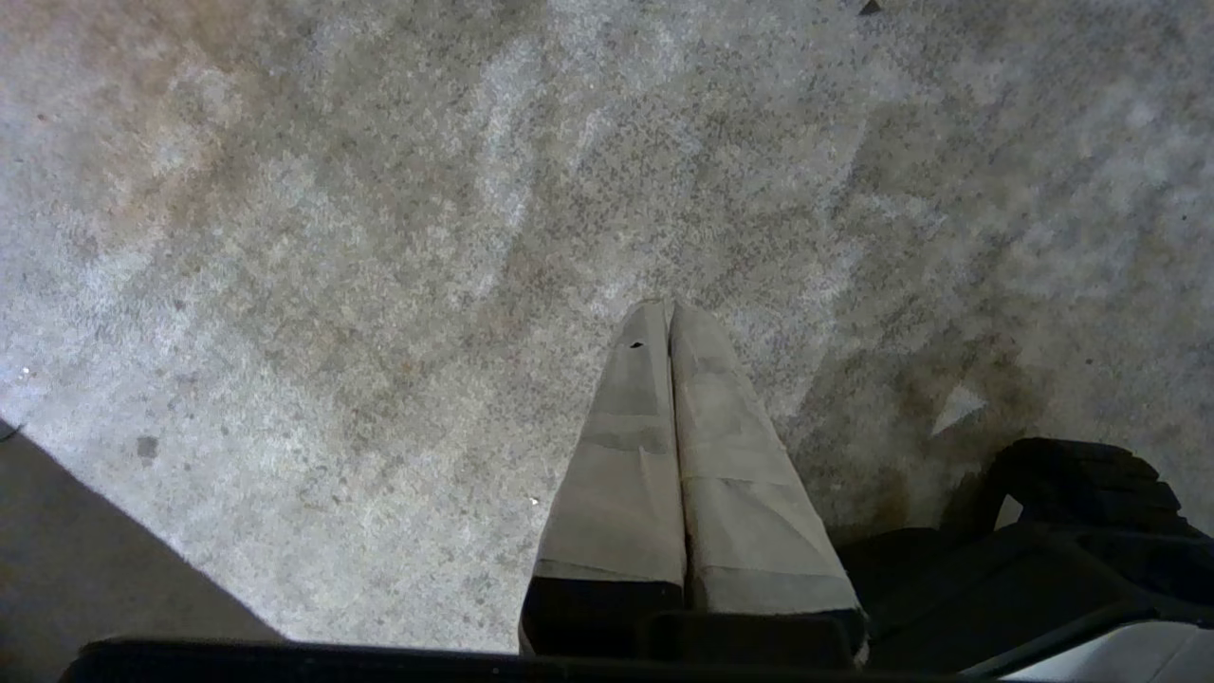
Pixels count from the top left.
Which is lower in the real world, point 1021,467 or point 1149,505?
point 1021,467
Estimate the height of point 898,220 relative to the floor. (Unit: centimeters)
approximately 0.0 cm
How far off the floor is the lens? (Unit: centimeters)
approximately 47.3 cm
